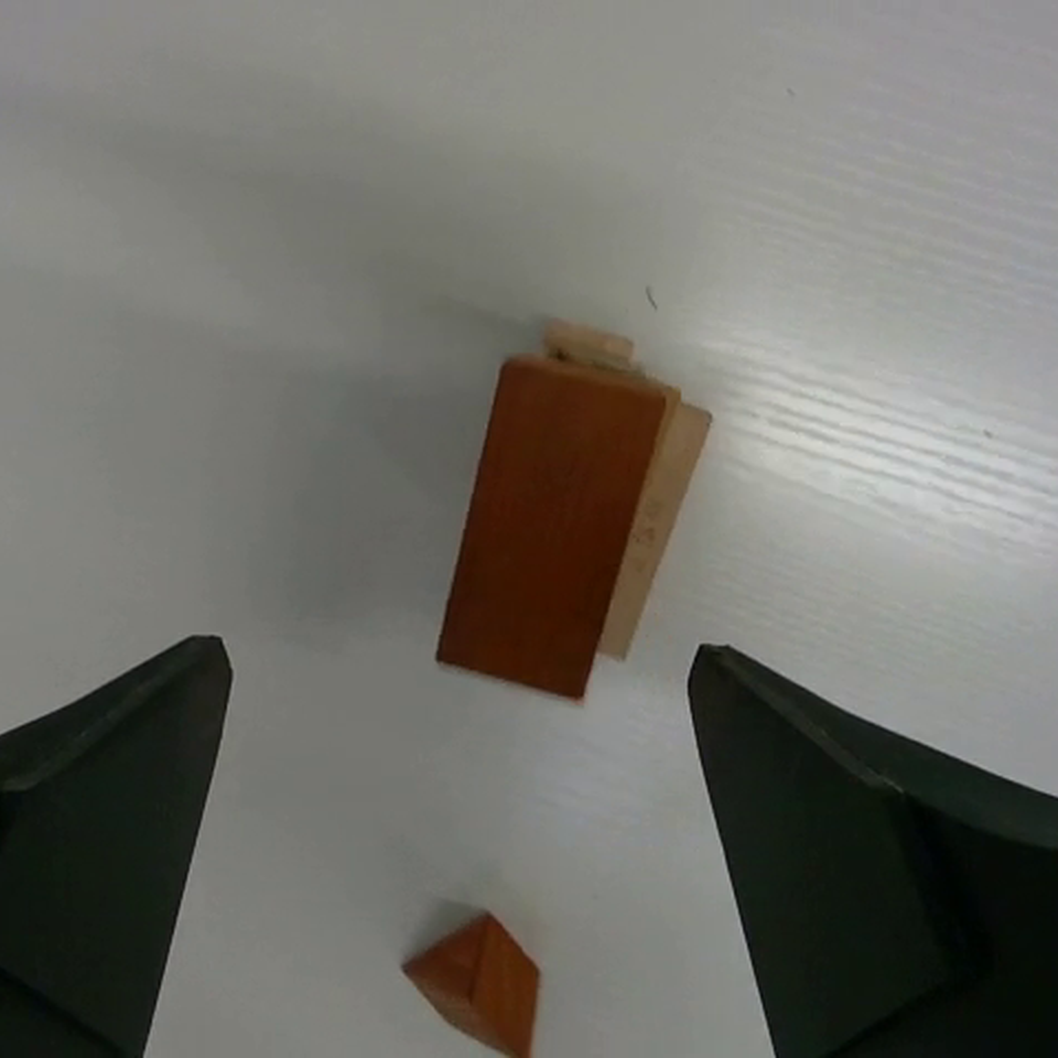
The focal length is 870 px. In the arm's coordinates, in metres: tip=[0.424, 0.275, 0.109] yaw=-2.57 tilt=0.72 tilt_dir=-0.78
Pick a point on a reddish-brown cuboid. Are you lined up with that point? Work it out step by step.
Reddish-brown cuboid: at (552, 523)
Going straight down, the gripper lands at: (468, 638)
Gap right in the image ≈ 0.015 m
Gap up in the image ≈ 0.022 m
Image right, in the arm's axes = (cos(yaw), sin(yaw)) = (cos(-2.57), sin(-2.57)) = (-0.841, -0.541)
Image up, in the arm's axes = (-sin(yaw), cos(yaw)) = (0.541, -0.841)
Move = gap right · image right + gap up · image up = 0.015 · (-0.841, -0.541) + 0.022 · (0.541, -0.841) = (-0.001, -0.027) m
Goal = tip + move = (0.424, 0.275) + (-0.001, -0.027) = (0.423, 0.248) m
Distance to move = √((-0.001)² + (-0.027)²) = 0.027 m
Lined up (within 0.02 m)? 0.027 ≥ 0.02, so no
